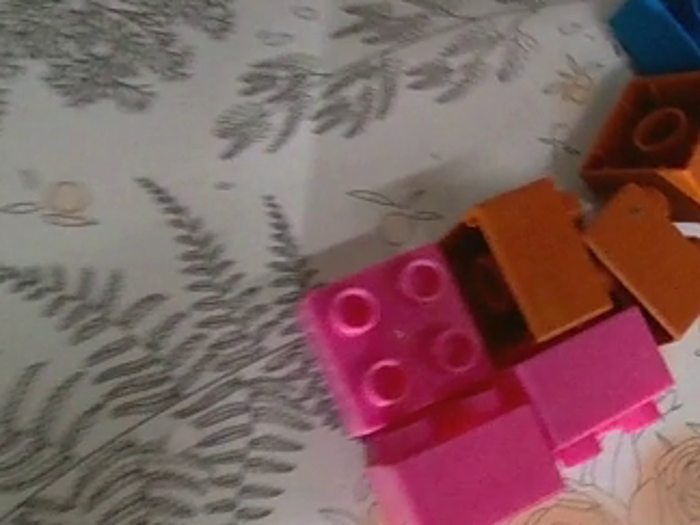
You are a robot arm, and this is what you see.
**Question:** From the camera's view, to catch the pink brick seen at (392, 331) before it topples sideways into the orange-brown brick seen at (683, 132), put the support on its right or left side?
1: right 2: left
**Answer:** 1

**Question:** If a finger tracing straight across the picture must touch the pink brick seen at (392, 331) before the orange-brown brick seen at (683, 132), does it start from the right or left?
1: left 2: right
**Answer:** 1

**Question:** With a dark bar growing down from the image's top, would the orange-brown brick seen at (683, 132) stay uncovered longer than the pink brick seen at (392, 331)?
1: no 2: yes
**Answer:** 1

